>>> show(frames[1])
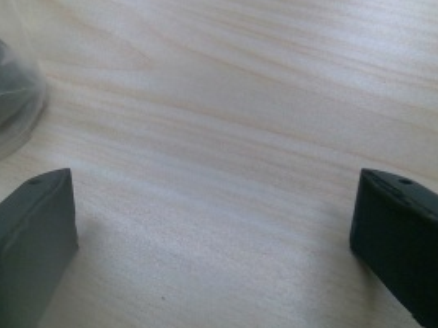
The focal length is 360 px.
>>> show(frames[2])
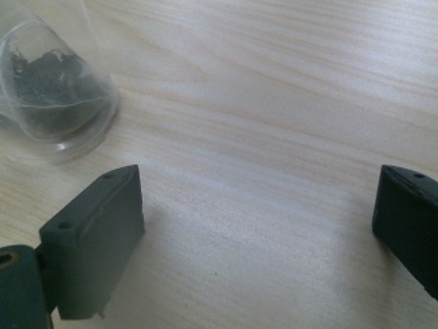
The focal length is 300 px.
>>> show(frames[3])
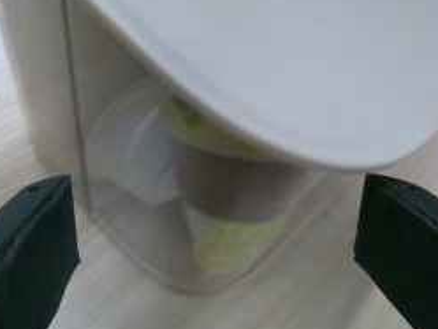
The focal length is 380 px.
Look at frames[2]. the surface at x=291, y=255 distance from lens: 10.2 cm
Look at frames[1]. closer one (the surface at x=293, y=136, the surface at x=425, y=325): The surface at x=425, y=325
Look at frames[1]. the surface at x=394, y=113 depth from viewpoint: 13.9 cm
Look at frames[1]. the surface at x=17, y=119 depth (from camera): 12.1 cm
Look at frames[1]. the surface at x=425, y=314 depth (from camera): 7.5 cm
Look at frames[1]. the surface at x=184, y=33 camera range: 15.1 cm
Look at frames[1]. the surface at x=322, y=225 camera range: 11.4 cm
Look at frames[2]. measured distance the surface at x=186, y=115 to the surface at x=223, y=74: 2.9 cm
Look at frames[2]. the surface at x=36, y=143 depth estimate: 12.6 cm
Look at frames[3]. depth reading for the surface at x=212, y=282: 17.0 cm
